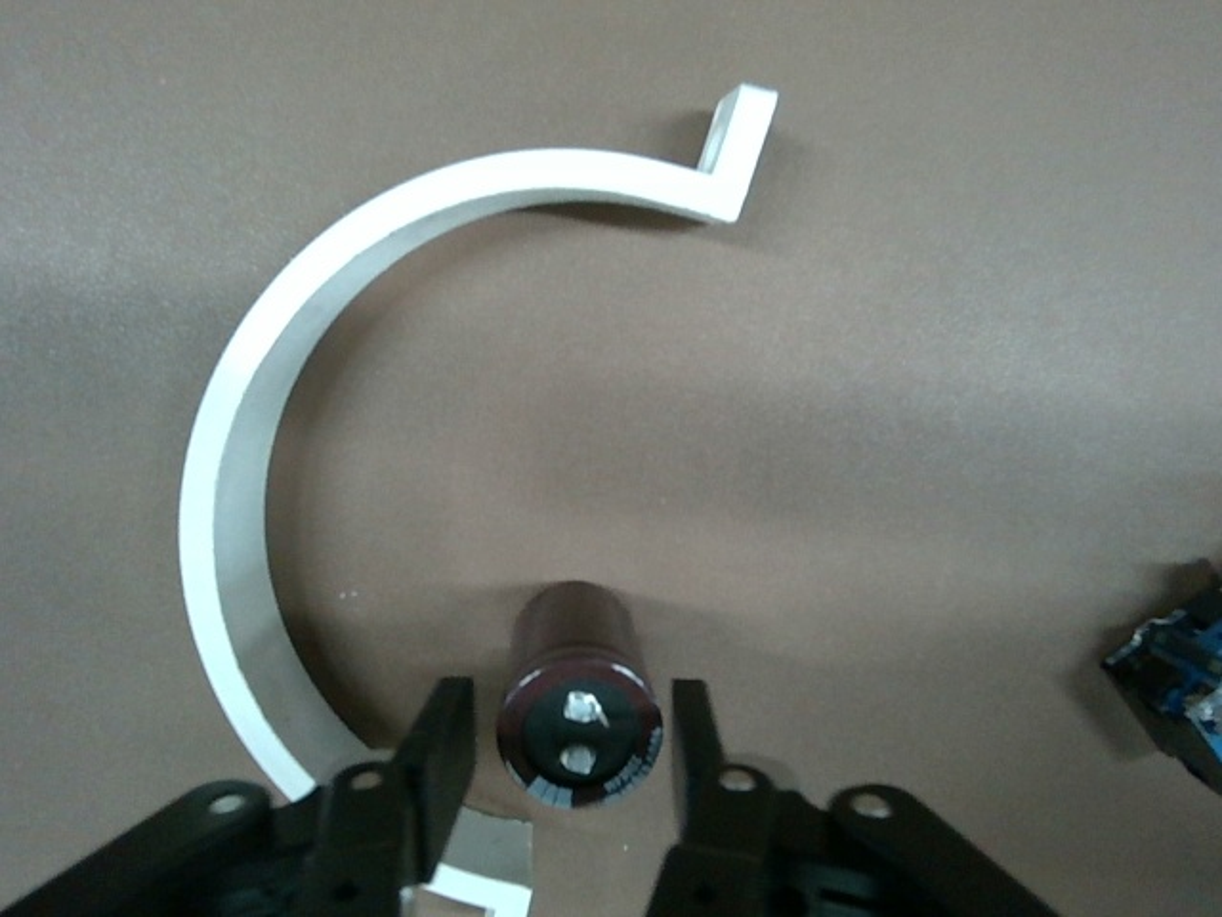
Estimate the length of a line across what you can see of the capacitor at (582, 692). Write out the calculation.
Real span: about 2.7 cm
Endpoints: (499, 719), (645, 672)
Span in the image = sqrt((645 - 499)^2 + (719 - 672)^2) = 153 px
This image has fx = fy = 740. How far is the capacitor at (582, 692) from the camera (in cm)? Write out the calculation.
Depth = focal length * real span / span in the image = 740 * 2.7 / 153 = 13.1 cm
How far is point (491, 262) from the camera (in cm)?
16.2
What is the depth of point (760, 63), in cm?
16.0
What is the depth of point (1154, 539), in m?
0.183
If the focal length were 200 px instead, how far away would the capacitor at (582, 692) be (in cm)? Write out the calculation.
Depth = focal length * real span / span in the image = 200 * 2.7 / 153 = 3.5 cm
